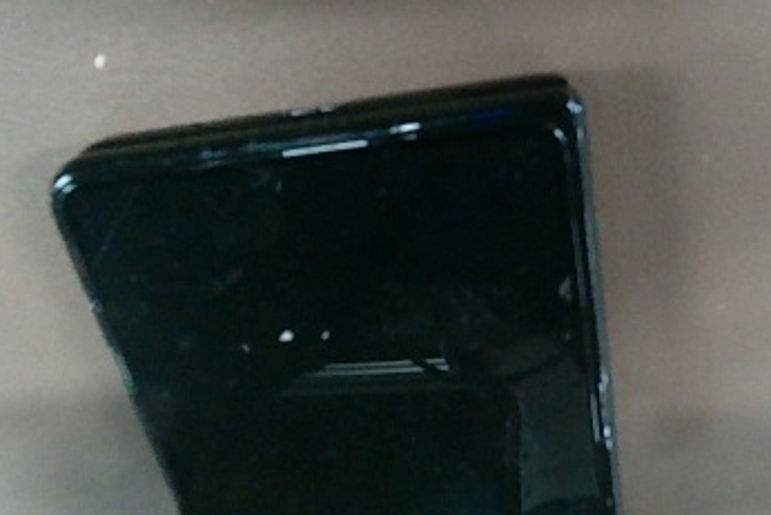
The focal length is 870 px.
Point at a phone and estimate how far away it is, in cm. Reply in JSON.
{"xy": [346, 297], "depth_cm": 12.2}
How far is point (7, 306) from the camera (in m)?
0.13
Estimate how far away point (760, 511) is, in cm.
15.8
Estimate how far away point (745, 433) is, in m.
0.15
